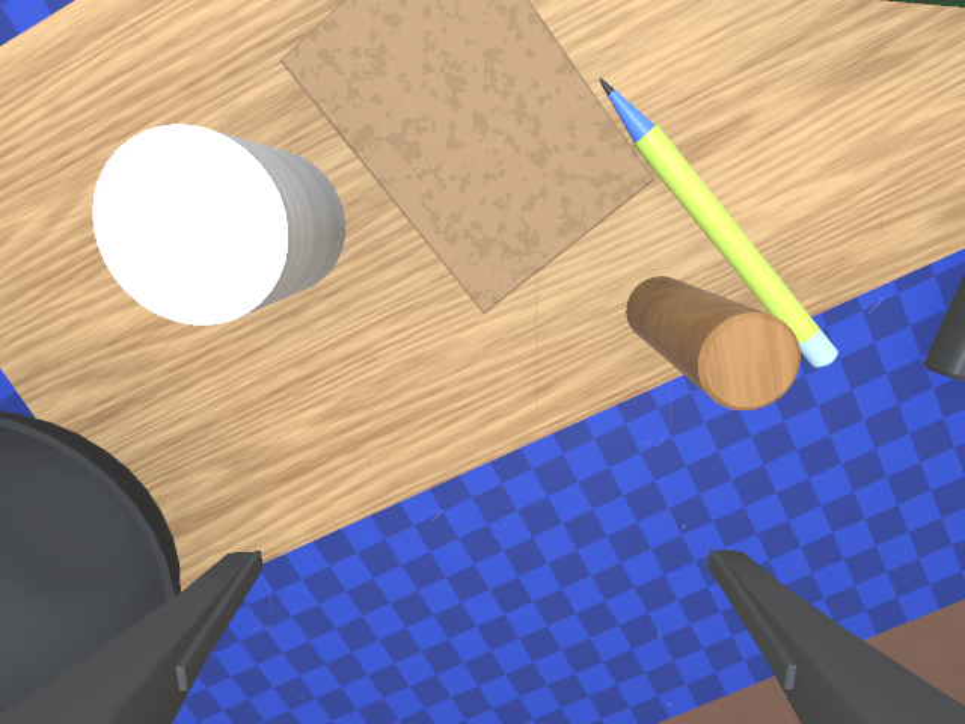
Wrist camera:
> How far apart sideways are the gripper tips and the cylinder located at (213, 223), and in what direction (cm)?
7.1 cm left
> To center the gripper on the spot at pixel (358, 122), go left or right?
Left
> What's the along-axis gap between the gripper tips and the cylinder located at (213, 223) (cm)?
Approximately 5.5 cm
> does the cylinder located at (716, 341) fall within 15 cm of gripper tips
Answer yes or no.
Yes
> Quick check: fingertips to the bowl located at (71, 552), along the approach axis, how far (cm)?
Approximately 11.5 cm
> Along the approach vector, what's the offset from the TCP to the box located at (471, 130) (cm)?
Approximately 8.6 cm
